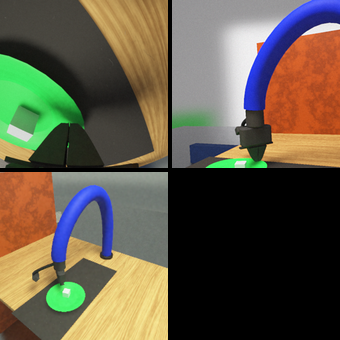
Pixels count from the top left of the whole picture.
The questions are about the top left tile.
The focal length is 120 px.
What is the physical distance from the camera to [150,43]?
0.292ft

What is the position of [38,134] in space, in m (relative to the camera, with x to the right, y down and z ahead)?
(-0.071, 0.081, 0.162)

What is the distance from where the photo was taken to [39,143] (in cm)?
16.6

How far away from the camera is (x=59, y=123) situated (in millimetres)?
137

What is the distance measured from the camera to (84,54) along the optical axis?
9.4 centimetres

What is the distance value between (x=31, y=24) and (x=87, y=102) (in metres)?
0.094

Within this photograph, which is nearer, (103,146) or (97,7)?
(97,7)

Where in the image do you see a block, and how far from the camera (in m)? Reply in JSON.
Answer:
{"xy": [23, 124], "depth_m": 0.112}

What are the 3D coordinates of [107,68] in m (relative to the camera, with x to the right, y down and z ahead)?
(0.021, -0.014, 0.102)

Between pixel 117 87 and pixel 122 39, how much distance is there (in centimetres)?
4.9

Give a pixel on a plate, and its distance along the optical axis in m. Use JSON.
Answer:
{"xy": [9, 89], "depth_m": 0.109}

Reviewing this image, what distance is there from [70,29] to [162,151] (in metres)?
0.433

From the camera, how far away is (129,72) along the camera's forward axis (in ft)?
0.351

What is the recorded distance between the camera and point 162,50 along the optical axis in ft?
0.303

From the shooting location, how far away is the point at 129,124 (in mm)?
157

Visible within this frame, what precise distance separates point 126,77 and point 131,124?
3.43 inches

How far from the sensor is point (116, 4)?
0.233ft
